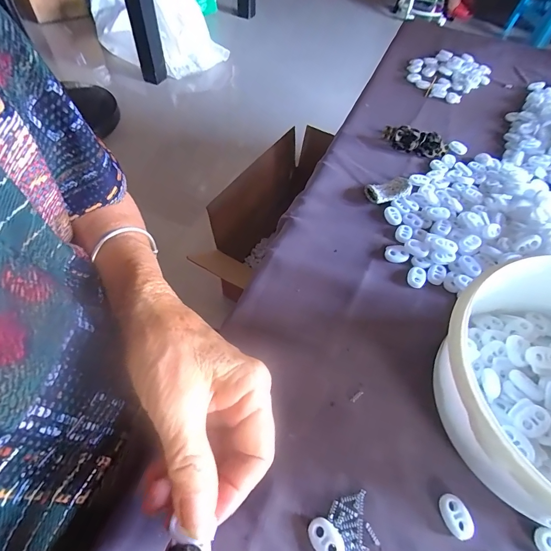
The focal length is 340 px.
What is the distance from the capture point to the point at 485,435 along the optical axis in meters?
0.173

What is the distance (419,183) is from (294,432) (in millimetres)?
296

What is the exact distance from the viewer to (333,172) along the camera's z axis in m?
0.387

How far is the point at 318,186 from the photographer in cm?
37.1

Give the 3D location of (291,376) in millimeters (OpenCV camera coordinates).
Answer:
(12, 74, 250)

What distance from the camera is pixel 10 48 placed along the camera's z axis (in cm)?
17.8

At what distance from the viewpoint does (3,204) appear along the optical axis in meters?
0.173

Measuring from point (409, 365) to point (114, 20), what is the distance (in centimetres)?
185.3

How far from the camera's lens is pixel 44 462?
0.596 ft

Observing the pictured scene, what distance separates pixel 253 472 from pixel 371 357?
0.420 ft

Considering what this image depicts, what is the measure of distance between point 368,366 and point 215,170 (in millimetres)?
1705

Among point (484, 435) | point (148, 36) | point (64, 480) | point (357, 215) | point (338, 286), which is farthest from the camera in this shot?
point (148, 36)

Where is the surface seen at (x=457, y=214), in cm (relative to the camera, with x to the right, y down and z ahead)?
(18.2, -6.1, 34.2)

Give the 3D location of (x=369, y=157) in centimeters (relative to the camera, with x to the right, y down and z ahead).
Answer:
(11.3, -14.2, 41.0)

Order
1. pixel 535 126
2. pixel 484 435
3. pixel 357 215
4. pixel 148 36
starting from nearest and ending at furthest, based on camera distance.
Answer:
1. pixel 484 435
2. pixel 357 215
3. pixel 535 126
4. pixel 148 36

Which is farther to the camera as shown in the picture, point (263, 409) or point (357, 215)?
point (357, 215)

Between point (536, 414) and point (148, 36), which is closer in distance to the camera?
point (536, 414)

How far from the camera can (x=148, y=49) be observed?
1.302 metres

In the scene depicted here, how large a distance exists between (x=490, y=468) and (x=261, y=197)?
2.278 ft

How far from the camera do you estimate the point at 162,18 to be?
1.447 meters

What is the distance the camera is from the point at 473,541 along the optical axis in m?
0.201

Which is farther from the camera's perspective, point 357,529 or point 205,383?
point 357,529

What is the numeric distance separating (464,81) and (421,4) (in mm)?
1854
